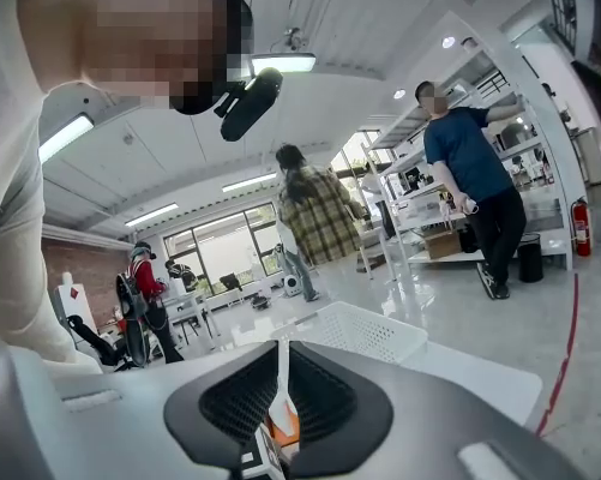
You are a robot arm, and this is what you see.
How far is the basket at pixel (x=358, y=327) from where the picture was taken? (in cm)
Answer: 48.1 cm
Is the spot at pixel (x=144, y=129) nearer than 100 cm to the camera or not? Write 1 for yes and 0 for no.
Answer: 0
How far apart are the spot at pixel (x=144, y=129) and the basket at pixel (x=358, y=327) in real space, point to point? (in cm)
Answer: 287.1 cm
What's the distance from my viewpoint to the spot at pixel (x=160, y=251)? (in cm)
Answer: 409.2 cm
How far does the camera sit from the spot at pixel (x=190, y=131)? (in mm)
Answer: 2089 mm
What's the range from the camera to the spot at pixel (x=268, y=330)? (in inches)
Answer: 86.6 in
